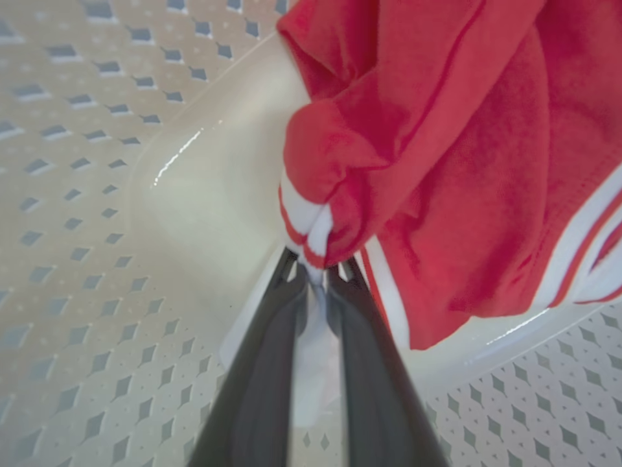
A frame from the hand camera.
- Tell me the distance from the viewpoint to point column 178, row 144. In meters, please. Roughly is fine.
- The range from the camera to point column 178, row 144 is 0.12 m.
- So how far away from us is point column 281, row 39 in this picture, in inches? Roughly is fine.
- Point column 281, row 39 has a depth from the camera of 4 in.
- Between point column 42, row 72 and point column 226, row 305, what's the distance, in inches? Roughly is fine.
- Point column 226, row 305 lies at a distance from point column 42, row 72 of about 4 in.
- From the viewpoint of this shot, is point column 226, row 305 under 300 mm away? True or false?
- true
